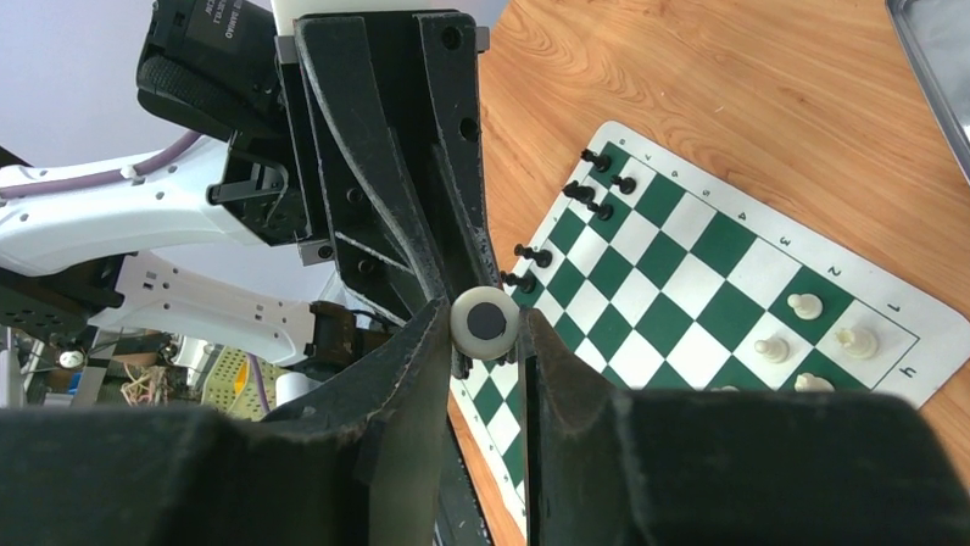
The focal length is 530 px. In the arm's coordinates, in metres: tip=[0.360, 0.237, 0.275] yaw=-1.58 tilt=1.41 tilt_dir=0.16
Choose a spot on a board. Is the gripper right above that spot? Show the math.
Board: pixel (670, 278)
Spot straight below the gripper: (484, 313)
Offset right in the image ~ -0.080 m, after correcting for the viewing angle (in raw pixels, the point is right of the landing spot)
Offset up in the image ~ 0.110 m
Image right, in the arm's axes = (cos(yaw), sin(yaw)) = (cos(-1.58), sin(-1.58)) = (-0.009, -1.000)
Image up, in the arm's axes = (-sin(yaw), cos(yaw)) = (1.000, -0.009)
Move = offset right * image right + offset up * image up = -0.080 * (-0.009, -1.000) + 0.110 * (1.000, -0.009) = (0.111, 0.079) m
Goal = tip + move = (0.360, 0.237) + (0.111, 0.079) = (0.471, 0.316) m
Distance to move = sqrt(0.111**2 + 0.079**2) = 0.136 m
Lined up (within 0.02 m)? 0.136 >= 0.02, so no
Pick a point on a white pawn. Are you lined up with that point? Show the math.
White pawn: pixel (806, 302)
Spot straight below the gripper: (484, 313)
Offset right in the image ~ 0.012 m
Offset up in the image ~ 0.062 m
Image right, in the arm's axes = (cos(yaw), sin(yaw)) = (cos(-1.58), sin(-1.58)) = (-0.009, -1.000)
Image up, in the arm's axes = (-sin(yaw), cos(yaw)) = (1.000, -0.009)
Move = offset right * image right + offset up * image up = 0.012 * (-0.009, -1.000) + 0.062 * (1.000, -0.009) = (0.062, -0.013) m
Goal = tip + move = (0.360, 0.237) + (0.062, -0.013) = (0.422, 0.224) m
Distance to move = sqrt(0.062**2 + (-0.013)**2) = 0.063 m
Lined up (within 0.02 m)? 0.063 >= 0.02, so no
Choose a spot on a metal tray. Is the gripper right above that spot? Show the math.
Metal tray: pixel (957, 4)
Spot straight below the gripper: (484, 313)
Offset right in the image ~ 0.134 m
Offset up in the image ~ 0.214 m
Image right, in the arm's axes = (cos(yaw), sin(yaw)) = (cos(-1.58), sin(-1.58)) = (-0.009, -1.000)
Image up, in the arm's axes = (-sin(yaw), cos(yaw)) = (1.000, -0.009)
Move = offset right * image right + offset up * image up = 0.134 * (-0.009, -1.000) + 0.214 * (1.000, -0.009) = (0.213, -0.136) m
Goal = tip + move = (0.360, 0.237) + (0.213, -0.136) = (0.573, 0.101) m
Distance to move = sqrt(0.213**2 + (-0.136)**2) = 0.253 m
Lined up (within 0.02 m)? 0.253 >= 0.02, so no
